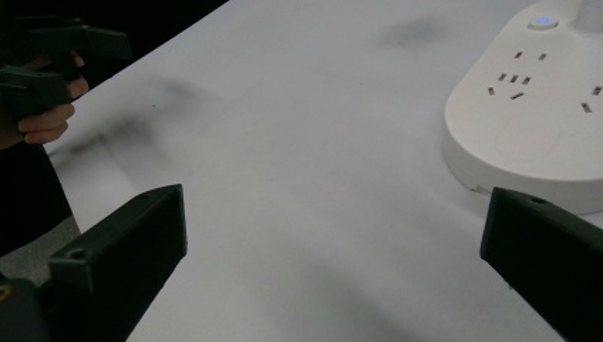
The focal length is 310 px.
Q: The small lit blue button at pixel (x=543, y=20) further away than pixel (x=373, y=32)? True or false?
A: false
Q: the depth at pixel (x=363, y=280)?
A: 6.5 inches
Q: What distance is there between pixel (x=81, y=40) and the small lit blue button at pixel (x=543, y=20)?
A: 15.0 inches
